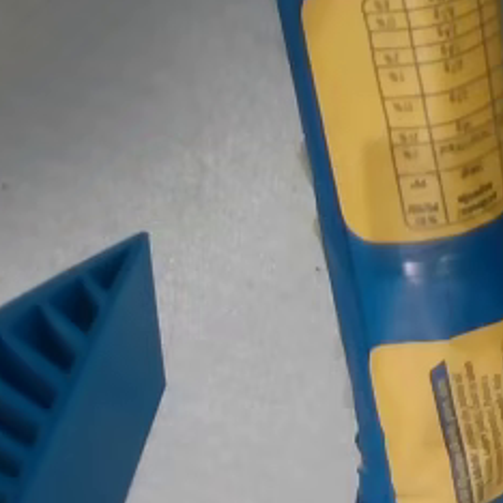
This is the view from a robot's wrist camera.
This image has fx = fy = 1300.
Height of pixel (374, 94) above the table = 2.7 centimeters
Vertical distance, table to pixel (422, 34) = 2.9 centimeters
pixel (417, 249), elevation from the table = 2.9 centimeters
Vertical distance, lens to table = 24.1 centimeters
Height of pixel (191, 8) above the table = 0.0 centimeters
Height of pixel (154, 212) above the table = 0.0 centimeters
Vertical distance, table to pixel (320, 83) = 2.3 centimeters
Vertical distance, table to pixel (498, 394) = 2.6 centimeters
